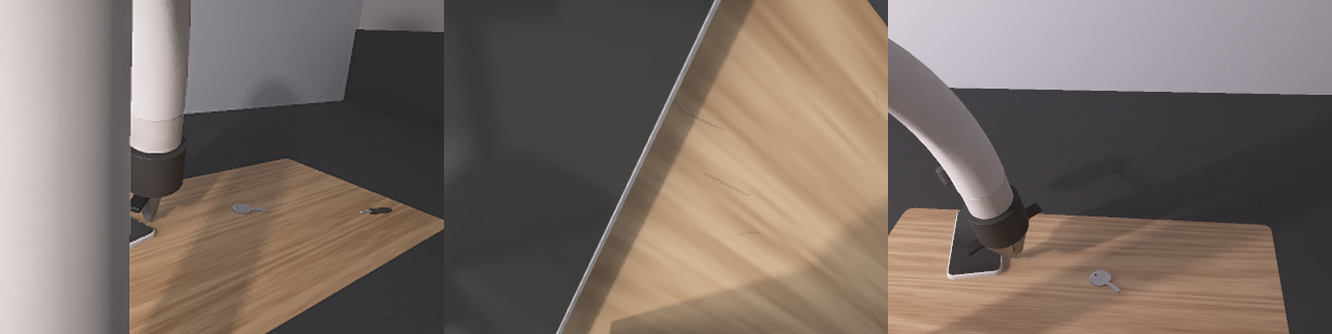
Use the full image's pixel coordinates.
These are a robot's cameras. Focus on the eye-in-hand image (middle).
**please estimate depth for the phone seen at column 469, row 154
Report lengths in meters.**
0.09m.

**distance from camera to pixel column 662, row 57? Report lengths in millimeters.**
96mm.

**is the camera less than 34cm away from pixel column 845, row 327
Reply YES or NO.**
YES.

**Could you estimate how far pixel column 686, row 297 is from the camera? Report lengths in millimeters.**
130mm.

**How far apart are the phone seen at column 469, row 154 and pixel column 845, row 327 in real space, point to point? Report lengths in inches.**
5in.

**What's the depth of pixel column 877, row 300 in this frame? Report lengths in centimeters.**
16cm.

